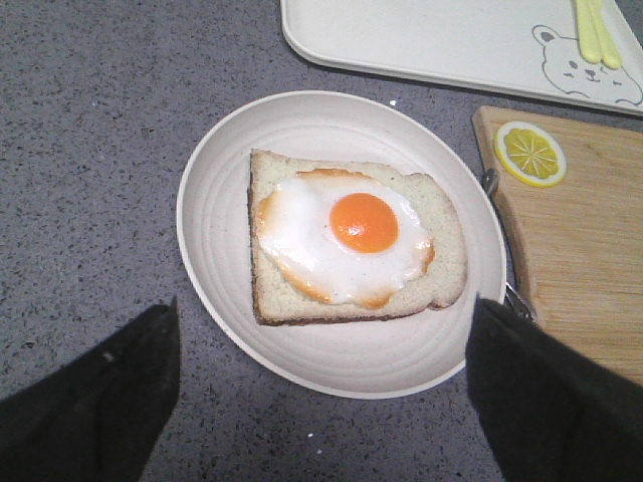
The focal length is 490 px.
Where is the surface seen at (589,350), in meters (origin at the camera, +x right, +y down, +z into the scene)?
(0.162, 0.080, 0.302)

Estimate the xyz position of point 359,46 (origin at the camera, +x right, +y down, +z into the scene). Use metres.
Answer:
(0.030, -0.141, 0.404)

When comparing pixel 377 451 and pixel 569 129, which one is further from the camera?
pixel 569 129

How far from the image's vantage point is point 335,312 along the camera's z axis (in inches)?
10.45

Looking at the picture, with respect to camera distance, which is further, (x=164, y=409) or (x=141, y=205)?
(x=141, y=205)

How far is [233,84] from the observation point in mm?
347

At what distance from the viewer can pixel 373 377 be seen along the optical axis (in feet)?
0.850

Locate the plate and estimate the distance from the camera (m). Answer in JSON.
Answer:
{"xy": [221, 192], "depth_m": 0.294}

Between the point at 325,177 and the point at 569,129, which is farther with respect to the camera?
the point at 569,129

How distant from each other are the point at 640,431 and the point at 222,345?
0.708ft

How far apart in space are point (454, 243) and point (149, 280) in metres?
0.182

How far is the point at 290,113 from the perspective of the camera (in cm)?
32.7

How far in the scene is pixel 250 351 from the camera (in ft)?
0.771

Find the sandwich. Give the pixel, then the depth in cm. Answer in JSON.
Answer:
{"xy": [353, 241], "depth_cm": 28.0}

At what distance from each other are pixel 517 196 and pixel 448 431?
17.0 centimetres

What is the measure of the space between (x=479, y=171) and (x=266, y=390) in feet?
0.746

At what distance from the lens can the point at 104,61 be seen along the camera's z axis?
325 millimetres

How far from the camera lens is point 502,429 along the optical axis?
9.2cm

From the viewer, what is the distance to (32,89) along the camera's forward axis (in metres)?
0.300
